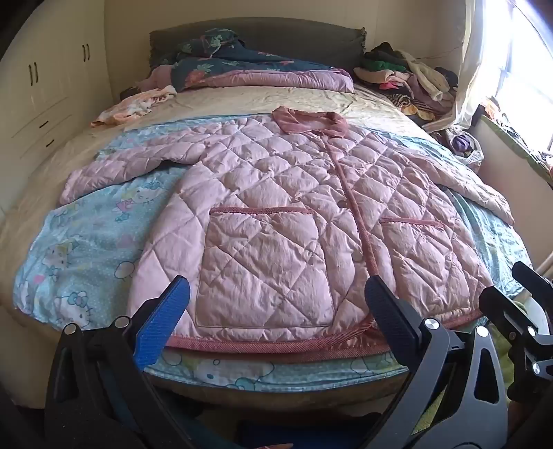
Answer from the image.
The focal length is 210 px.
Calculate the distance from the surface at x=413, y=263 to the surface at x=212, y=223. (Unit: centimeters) About 28.1 cm.
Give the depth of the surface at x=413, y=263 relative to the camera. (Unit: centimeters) About 24.4 cm.
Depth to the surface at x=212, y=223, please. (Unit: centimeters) About 27.7 cm.
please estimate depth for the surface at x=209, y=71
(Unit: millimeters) About 1059 mm.
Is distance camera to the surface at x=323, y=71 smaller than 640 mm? No.
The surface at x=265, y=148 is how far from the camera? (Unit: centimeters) About 46.6 cm.
